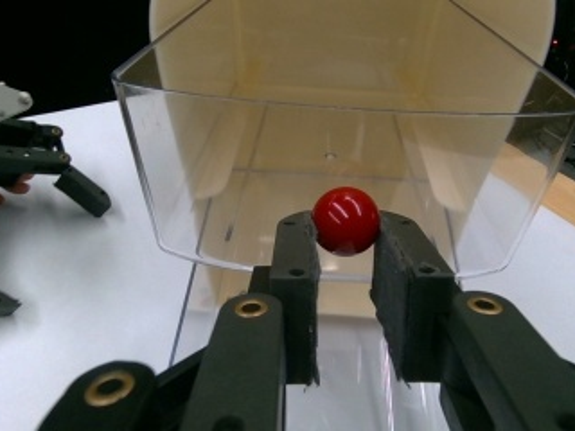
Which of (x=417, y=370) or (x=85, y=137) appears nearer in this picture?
(x=417, y=370)

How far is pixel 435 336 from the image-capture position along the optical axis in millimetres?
74

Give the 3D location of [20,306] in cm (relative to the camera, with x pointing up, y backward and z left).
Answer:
(-5.8, -25.6, 16.8)

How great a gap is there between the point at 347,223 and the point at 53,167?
27.5cm

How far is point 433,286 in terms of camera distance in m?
0.071

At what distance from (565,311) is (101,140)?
42.2cm

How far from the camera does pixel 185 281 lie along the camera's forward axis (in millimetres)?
271

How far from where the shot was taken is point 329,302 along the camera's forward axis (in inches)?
9.50

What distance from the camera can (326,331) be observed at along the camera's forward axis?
9.47 inches

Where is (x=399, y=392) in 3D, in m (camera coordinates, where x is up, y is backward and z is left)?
(-0.098, -0.212, -0.062)

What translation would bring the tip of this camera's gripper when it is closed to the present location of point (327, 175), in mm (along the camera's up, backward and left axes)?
(20, -16, 2)

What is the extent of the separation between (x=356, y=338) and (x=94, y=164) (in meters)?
0.284

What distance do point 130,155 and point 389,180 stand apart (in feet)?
1.028

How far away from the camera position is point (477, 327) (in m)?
0.061

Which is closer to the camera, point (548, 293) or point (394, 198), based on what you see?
point (394, 198)

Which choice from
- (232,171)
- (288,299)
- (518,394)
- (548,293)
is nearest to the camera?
(518,394)

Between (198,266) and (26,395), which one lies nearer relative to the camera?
(26,395)

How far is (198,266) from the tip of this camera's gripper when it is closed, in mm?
188

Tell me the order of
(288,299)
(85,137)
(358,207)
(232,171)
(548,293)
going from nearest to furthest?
1. (288,299)
2. (358,207)
3. (232,171)
4. (548,293)
5. (85,137)

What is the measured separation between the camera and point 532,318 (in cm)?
24.7

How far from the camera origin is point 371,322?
0.801 feet

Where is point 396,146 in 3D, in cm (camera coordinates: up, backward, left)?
(2.0, -11.2, -3.2)

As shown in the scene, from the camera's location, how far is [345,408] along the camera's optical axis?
8.14 inches

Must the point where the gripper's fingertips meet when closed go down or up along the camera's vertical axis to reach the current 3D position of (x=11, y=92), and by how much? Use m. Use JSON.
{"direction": "up", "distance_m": 0.076}

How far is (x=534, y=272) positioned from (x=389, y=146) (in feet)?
0.766

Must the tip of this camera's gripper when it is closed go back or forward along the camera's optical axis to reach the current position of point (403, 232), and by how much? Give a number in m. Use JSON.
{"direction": "back", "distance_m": 0.023}

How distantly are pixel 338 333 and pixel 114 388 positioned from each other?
19.6cm
